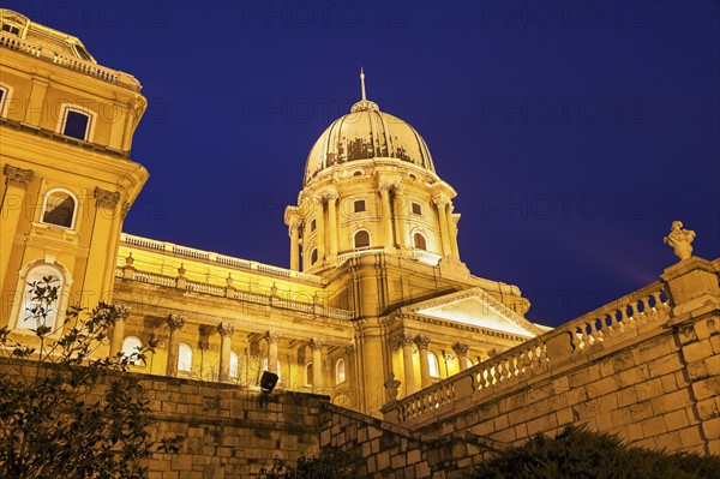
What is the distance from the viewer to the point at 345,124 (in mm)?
68500

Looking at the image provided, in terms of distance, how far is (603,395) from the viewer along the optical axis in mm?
13898

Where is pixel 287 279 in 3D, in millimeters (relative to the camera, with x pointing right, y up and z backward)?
(-5644, -3079, -49625)

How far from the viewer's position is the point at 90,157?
2945 cm

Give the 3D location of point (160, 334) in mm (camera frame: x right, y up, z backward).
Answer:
(-12687, -6020, -40531)

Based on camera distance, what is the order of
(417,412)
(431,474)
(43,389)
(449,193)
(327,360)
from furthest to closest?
1. (449,193)
2. (327,360)
3. (417,412)
4. (431,474)
5. (43,389)

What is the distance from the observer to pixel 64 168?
95.3 ft

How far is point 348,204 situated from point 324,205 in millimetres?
2322

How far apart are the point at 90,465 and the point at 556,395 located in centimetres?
1012

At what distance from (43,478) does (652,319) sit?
11.7m

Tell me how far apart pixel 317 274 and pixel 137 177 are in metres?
26.1

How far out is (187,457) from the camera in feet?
49.1

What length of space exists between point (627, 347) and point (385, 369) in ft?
101

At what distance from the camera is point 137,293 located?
3828 centimetres

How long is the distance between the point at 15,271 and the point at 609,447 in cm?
2521

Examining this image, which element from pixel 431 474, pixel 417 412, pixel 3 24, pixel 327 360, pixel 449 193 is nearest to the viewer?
pixel 431 474

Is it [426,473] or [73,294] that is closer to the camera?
[426,473]

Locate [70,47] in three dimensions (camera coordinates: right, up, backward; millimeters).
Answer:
(-15522, 10284, -34188)

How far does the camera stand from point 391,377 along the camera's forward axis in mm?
22750

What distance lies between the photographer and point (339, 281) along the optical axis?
165ft

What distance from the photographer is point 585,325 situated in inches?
599

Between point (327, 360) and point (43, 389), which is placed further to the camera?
point (327, 360)

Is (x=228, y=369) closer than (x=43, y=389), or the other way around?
(x=43, y=389)
